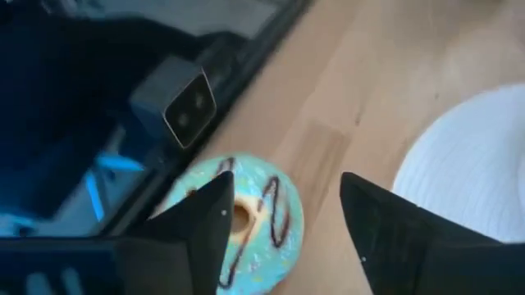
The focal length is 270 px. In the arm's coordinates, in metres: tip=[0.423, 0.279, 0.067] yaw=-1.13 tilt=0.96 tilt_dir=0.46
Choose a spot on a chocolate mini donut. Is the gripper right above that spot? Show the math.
Chocolate mini donut: pixel (265, 242)
Going straight down, the gripper lands at: (283, 223)
Offset right in the picture ≈ -0.009 m
Offset up in the picture ≈ -0.010 m
Picture right, in the arm's axes = (cos(yaw), sin(yaw)) = (cos(-1.13), sin(-1.13)) = (0.427, -0.904)
Picture up, in the arm's axes = (-sin(yaw), cos(yaw)) = (0.904, 0.427)
Move = offset right × picture right + offset up × picture up = -0.009 × (0.427, -0.904) + (-0.010) × (0.904, 0.427) = (-0.013, 0.004) m
New position = tip + move = (0.423, 0.279) + (-0.013, 0.004) = (0.410, 0.283) m
Length of the move = √((-0.013)² + 0.004²) = 0.014 m
Lined up (within 0.02 m)? 0.014 < 0.02, so yes
